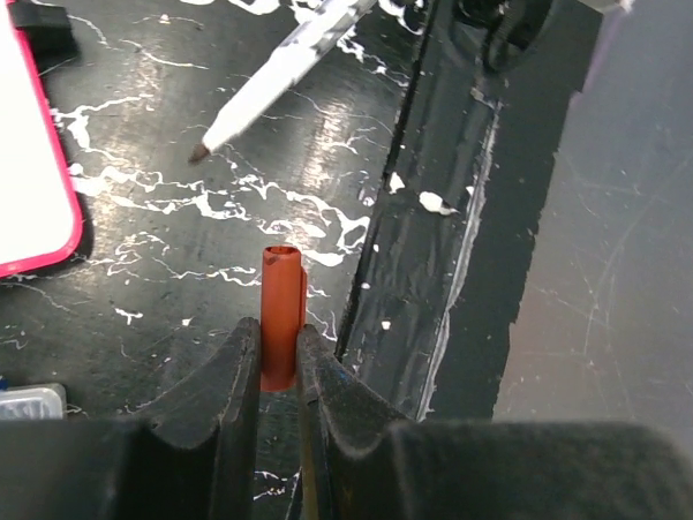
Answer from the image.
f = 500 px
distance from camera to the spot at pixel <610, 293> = 0.399 m.
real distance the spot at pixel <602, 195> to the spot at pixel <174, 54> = 0.322 m.
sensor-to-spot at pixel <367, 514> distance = 0.046 m.
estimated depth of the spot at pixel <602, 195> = 0.398 m.
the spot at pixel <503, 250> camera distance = 0.369 m.
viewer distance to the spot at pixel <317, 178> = 0.326 m.
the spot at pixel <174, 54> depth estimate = 0.297 m.
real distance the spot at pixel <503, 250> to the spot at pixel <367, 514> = 0.342 m.
